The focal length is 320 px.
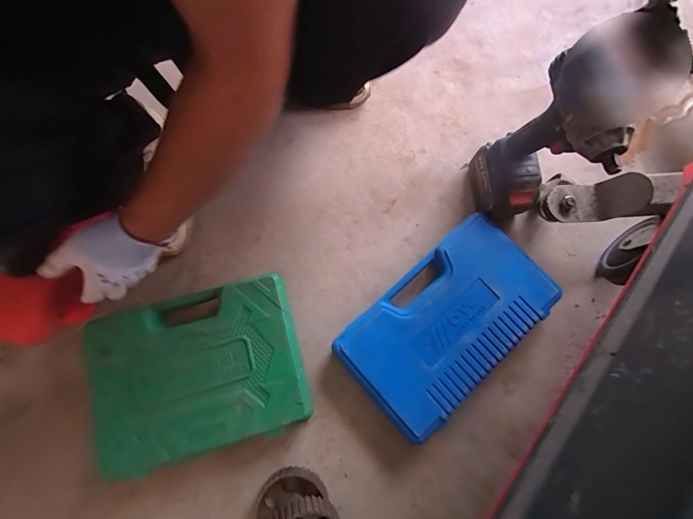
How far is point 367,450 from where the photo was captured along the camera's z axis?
1.600 feet

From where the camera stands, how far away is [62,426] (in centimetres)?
48.3

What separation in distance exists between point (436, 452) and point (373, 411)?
0.365 ft

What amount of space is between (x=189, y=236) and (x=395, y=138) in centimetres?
41.2

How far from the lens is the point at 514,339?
0.482m

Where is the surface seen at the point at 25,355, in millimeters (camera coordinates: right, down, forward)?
(-523, 156, 516)

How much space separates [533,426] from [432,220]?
36.5cm

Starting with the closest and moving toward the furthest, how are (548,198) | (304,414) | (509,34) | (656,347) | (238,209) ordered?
(656,347) → (304,414) → (548,198) → (238,209) → (509,34)

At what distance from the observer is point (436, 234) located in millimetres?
560

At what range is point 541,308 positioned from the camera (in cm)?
49.0

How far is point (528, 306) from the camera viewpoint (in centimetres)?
49.1

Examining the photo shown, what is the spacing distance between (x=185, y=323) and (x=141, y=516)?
0.283 meters

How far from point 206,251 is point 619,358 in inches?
21.92

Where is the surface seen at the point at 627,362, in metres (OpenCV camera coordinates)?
(0.234, 0.086, 0.263)

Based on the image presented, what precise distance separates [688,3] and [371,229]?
2.554 ft

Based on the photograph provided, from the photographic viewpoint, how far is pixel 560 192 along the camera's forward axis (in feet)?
1.617

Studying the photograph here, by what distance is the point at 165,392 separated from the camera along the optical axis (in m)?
0.451

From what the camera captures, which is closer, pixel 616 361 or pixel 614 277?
pixel 616 361

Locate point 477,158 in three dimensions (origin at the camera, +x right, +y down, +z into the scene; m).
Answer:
(0.229, -0.177, 0.554)

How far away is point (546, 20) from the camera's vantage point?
66.6cm

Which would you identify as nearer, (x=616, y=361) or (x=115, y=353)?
(x=616, y=361)

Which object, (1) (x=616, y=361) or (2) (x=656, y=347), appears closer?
(2) (x=656, y=347)

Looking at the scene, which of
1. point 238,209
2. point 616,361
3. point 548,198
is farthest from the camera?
point 238,209
